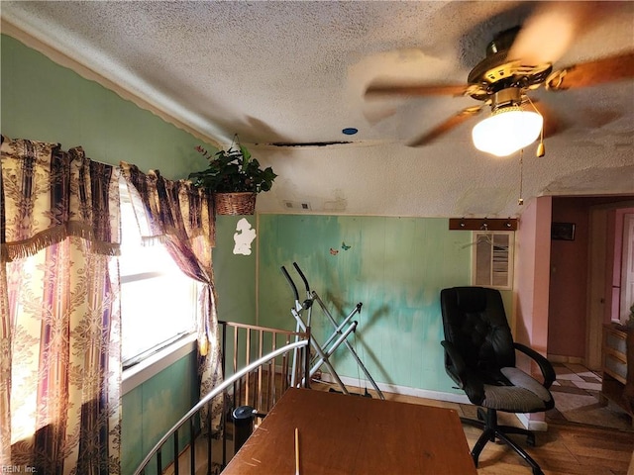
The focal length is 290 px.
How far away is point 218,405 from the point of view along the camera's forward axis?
2217 mm

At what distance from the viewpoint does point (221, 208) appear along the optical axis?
2.03 meters

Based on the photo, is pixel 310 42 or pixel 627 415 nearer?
pixel 310 42

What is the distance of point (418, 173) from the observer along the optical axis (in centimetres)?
247

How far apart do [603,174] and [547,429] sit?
2.11m

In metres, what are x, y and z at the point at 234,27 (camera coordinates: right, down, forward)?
(-0.29, -0.75, 1.04)

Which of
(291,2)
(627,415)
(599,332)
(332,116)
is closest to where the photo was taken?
(291,2)

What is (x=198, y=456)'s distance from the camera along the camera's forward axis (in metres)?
2.08

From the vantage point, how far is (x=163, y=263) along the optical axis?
202 cm

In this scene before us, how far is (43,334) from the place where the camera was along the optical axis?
1179mm

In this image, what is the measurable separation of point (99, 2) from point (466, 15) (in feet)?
3.91

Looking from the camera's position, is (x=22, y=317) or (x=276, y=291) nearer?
(x=22, y=317)

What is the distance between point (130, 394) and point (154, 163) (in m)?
1.35

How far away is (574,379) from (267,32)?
177 inches

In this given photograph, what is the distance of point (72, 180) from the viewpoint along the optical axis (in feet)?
4.03

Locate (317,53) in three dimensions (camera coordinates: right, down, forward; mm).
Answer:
(2, -748, 1192)

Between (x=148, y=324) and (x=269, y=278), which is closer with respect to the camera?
(x=148, y=324)

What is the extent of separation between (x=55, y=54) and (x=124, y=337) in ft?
4.89

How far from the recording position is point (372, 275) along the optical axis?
3049mm

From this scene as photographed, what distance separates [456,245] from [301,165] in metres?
1.68

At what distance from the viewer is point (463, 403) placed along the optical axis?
2.82m

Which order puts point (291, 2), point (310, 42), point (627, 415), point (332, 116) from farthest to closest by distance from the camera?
point (627, 415)
point (332, 116)
point (310, 42)
point (291, 2)

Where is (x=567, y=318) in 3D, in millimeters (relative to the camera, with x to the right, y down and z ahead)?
(3160, 1020, 3701)
